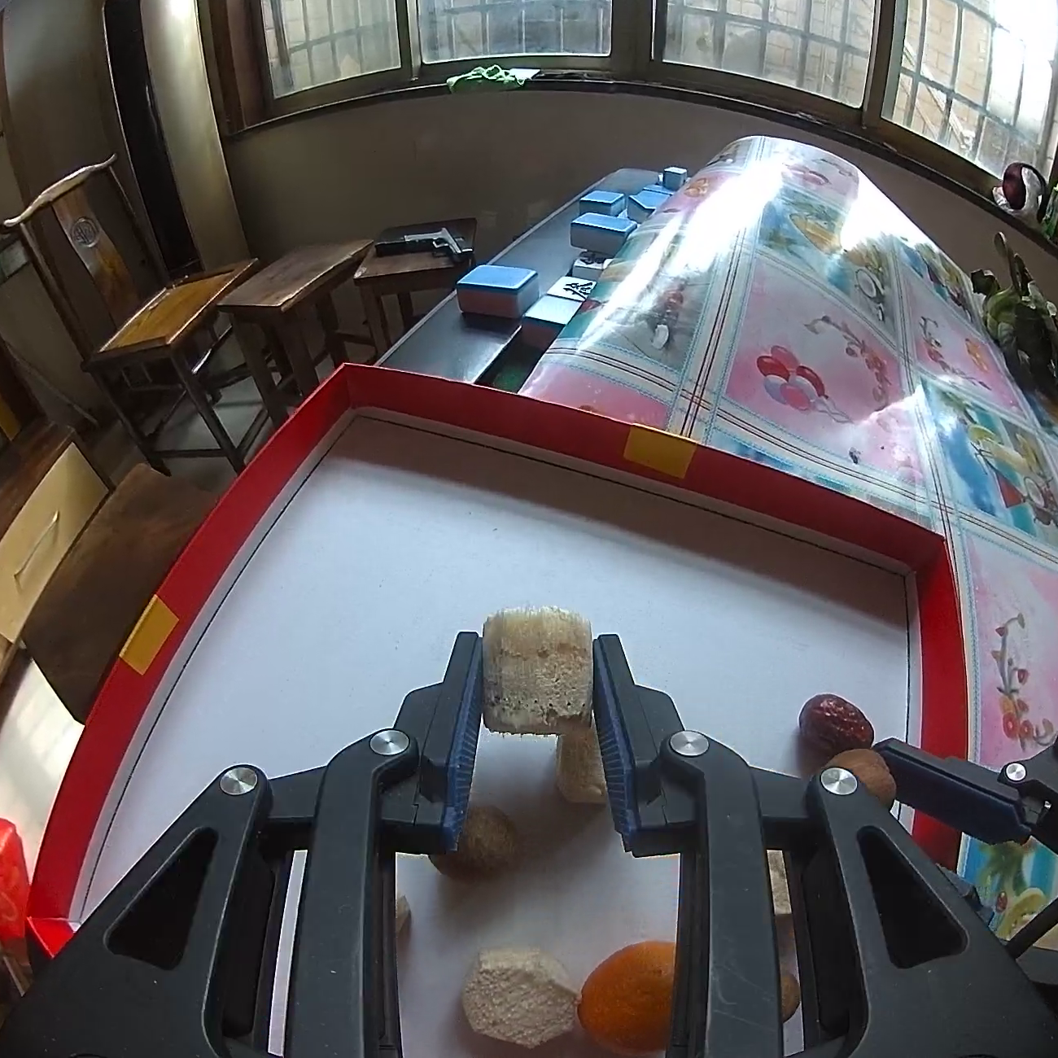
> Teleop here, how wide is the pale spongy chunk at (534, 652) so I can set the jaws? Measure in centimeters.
Roughly 2.4 cm.
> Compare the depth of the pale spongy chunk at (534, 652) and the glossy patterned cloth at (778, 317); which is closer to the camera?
The pale spongy chunk.
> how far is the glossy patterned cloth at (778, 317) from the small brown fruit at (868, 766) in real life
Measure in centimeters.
Roughly 24.6 cm.
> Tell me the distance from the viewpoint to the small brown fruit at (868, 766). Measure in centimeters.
Roughly 10.0 cm.
